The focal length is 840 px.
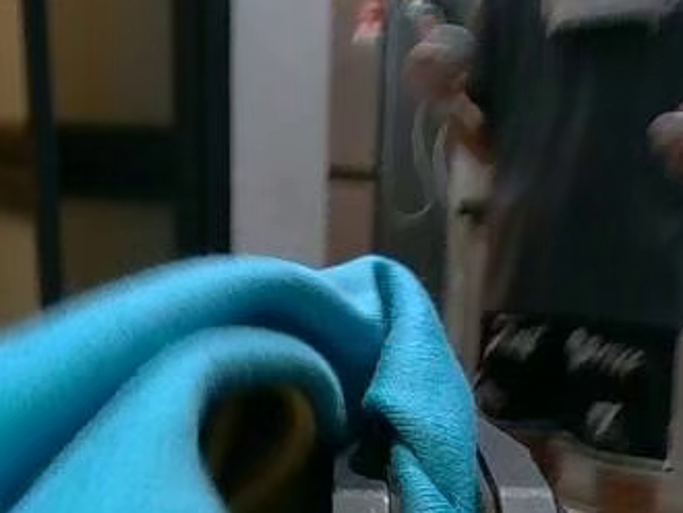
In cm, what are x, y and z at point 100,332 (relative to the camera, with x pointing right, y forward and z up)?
(-2.0, 7.1, -0.6)

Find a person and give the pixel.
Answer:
(611, 240)

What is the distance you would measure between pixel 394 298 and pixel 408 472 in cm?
2.5

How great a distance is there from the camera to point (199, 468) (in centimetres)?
6.4

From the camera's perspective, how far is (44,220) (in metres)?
0.79

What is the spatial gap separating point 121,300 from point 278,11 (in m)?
0.96

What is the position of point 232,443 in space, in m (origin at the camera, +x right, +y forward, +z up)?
(-0.010, 0.078, -0.018)

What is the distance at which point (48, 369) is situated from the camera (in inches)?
2.68

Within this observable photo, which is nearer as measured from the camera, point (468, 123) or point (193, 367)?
point (193, 367)

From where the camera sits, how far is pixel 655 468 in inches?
40.81

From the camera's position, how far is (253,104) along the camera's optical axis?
3.167 ft

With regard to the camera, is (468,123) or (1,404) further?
(468,123)

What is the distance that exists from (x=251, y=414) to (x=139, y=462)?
0.061 feet

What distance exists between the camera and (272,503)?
76 mm

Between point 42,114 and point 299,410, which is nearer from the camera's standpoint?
point 299,410

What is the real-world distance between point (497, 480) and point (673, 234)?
1.06m

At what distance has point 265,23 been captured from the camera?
3.204 ft

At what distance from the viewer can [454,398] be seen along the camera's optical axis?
0.09m
